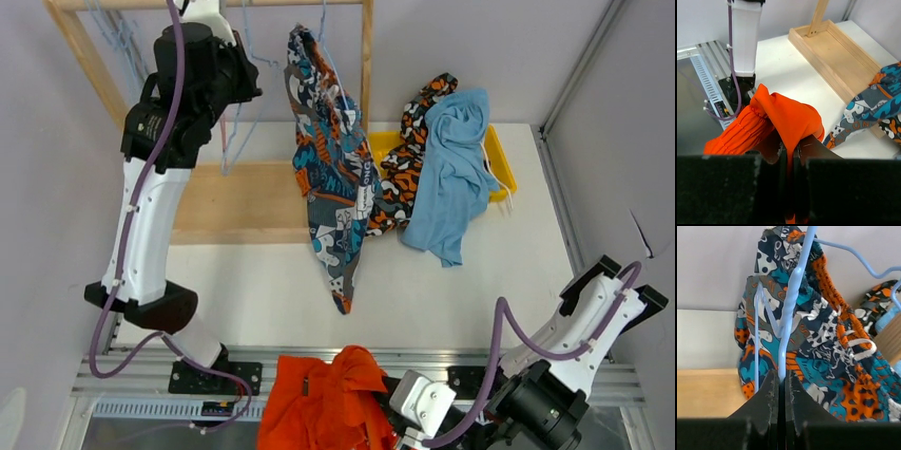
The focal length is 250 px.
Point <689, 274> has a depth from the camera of 59.6 cm.
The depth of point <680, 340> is 66.4 cm.
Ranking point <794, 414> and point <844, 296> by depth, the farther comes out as point <844, 296>.
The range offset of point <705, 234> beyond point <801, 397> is 40.5 cm.
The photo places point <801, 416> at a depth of 7.9 cm.
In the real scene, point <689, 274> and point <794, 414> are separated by 59.5 cm, point to point.
